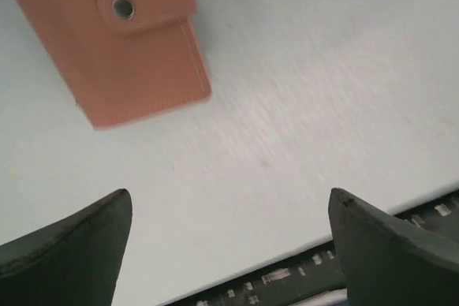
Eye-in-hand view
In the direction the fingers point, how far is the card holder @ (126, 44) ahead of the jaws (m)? Around 0.061 meters.
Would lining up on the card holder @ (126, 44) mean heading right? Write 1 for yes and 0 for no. 0
